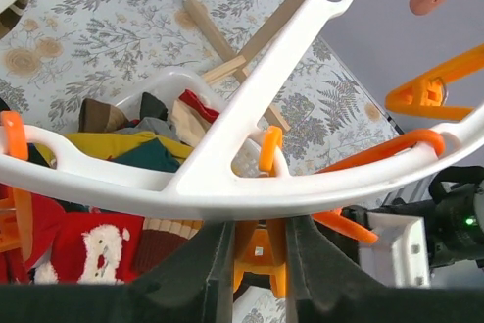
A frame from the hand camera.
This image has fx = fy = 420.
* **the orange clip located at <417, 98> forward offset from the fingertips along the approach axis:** 0.058 m
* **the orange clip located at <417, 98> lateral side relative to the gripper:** right
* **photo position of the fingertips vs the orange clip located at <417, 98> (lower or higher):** lower
